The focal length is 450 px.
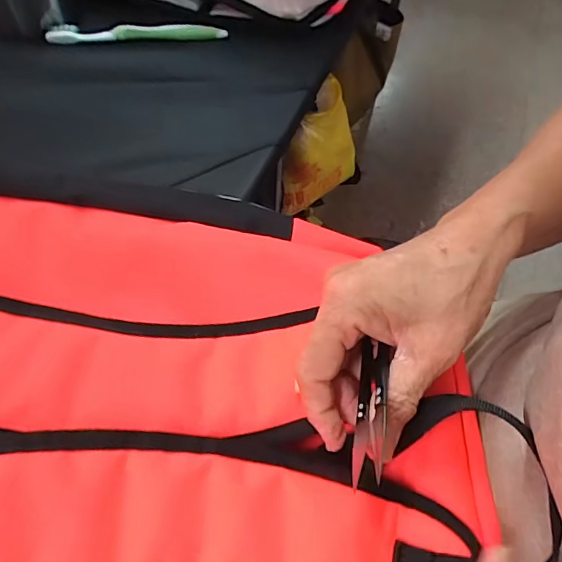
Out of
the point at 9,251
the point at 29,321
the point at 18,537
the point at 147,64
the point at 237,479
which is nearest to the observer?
the point at 18,537

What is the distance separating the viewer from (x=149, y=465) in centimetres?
21.5

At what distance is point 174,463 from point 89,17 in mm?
529

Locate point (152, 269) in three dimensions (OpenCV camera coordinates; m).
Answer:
(-0.088, -0.008, 0.312)

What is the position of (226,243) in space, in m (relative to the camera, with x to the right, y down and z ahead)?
(-0.038, -0.026, 0.316)

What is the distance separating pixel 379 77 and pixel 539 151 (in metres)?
0.886

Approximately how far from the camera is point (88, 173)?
1.270 feet

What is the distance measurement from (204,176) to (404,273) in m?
0.228

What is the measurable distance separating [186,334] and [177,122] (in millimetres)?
217

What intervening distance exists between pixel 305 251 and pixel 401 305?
119mm

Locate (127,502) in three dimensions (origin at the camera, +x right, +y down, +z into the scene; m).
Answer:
(-0.069, 0.100, 0.204)

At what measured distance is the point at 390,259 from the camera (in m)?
0.223

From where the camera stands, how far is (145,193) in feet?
1.088

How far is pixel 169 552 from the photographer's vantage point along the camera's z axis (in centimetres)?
19.9

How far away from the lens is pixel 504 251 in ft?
0.739

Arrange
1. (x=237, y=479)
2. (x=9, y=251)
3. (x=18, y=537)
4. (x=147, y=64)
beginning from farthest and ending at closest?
1. (x=147, y=64)
2. (x=9, y=251)
3. (x=237, y=479)
4. (x=18, y=537)

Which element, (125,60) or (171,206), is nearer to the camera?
(171,206)

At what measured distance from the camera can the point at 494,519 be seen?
0.240 metres

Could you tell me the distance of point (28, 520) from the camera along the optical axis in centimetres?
18.7

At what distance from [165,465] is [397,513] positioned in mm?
120

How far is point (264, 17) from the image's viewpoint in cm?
49.6

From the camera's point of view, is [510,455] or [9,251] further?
[9,251]

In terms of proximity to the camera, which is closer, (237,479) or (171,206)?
(237,479)
